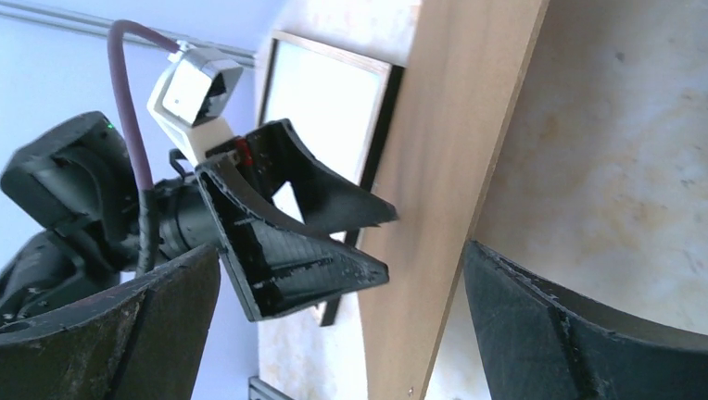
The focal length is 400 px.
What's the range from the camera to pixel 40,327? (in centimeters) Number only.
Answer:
7.3
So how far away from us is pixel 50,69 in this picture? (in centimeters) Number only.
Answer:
76.8
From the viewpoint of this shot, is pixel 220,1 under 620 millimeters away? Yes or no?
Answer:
No
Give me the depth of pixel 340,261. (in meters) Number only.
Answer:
0.234
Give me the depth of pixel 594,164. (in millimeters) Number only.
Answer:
243
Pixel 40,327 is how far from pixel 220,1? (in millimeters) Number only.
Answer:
846
